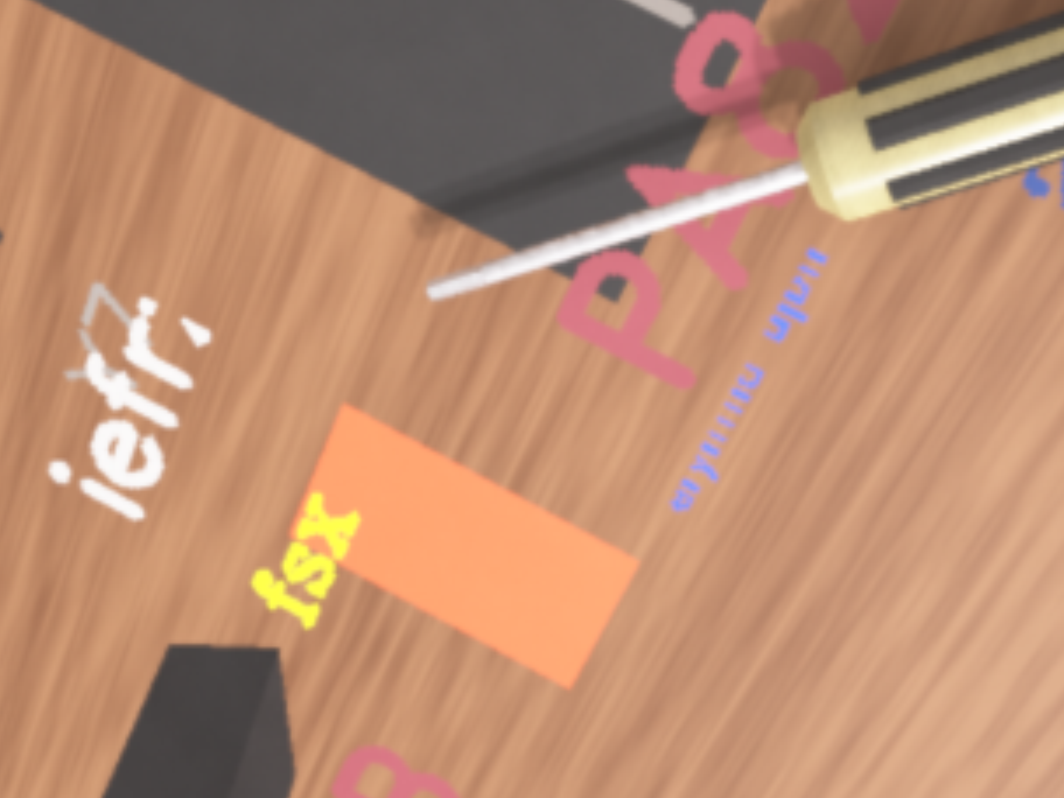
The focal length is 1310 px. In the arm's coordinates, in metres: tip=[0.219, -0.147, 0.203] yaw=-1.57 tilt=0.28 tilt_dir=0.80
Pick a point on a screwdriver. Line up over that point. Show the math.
Screwdriver: pixel (957, 120)
Going straight down, the gripper lands at: (850, 254)
Gap right in the image ≈ 0.013 m
Gap up in the image ≈ 0.024 m
Image right, in the arm's axes = (cos(yaw), sin(yaw)) = (cos(-1.57), sin(-1.57)) = (0.001, -1.000)
Image up, in the arm's axes = (-sin(yaw), cos(yaw)) = (1.000, 0.001)
Move = gap right · image right + gap up · image up = 0.013 · (0.001, -1.000) + 0.024 · (1.000, 0.001) = (0.024, -0.013) m
Target = tip + move = (0.219, -0.147) + (0.024, -0.013) = (0.243, -0.160) m
Length of the move = √(0.024² + (-0.013)²) = 0.027 m
Lined up already (within 0.02 m)? 0.027 ≥ 0.02, so no
